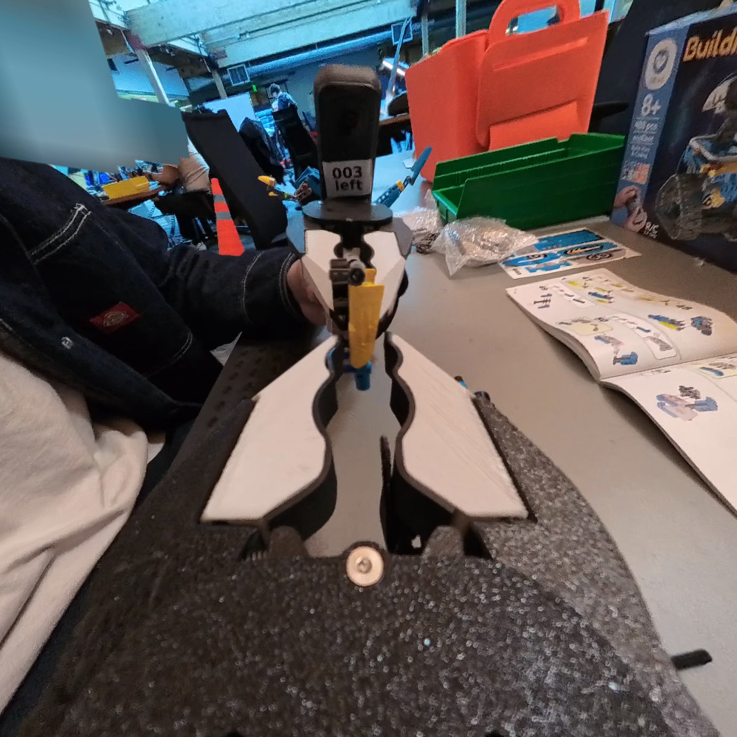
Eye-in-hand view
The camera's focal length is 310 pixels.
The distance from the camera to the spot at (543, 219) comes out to 53.9 cm.
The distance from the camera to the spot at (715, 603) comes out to 15.3 cm.
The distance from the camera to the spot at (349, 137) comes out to 22.5 cm.
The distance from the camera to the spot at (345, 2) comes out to 482.8 cm.
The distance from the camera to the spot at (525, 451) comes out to 7.7 cm.
